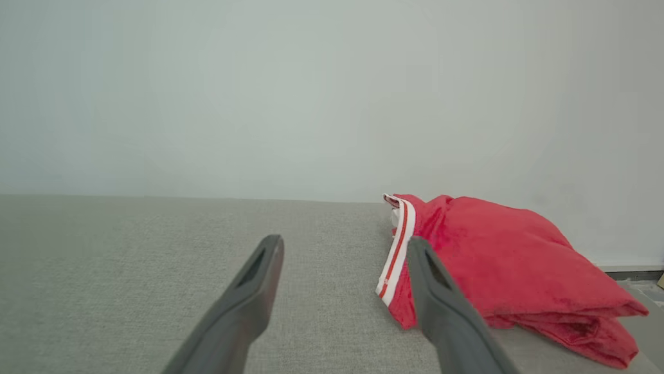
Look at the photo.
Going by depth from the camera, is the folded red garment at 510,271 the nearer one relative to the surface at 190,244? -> yes
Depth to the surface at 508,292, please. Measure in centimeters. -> 24.8 cm
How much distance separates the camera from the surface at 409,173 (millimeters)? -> 699 mm
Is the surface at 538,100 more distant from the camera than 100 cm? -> no
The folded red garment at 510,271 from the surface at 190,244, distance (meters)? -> 0.318 m
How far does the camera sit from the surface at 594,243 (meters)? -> 0.886 m
